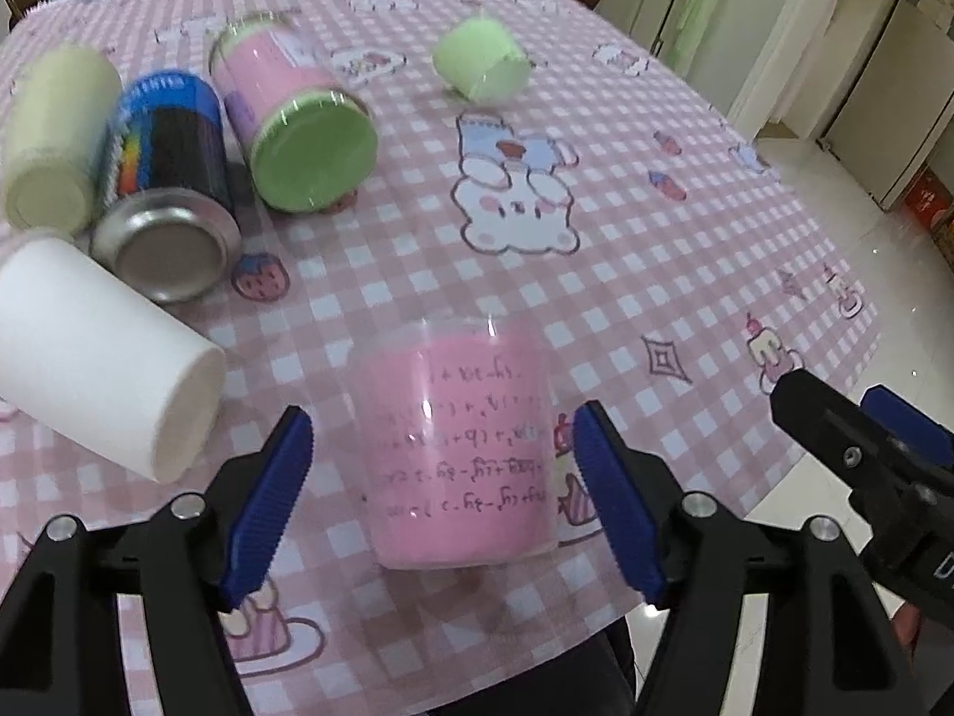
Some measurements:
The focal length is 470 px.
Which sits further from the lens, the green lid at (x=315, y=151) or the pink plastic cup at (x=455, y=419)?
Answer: the green lid
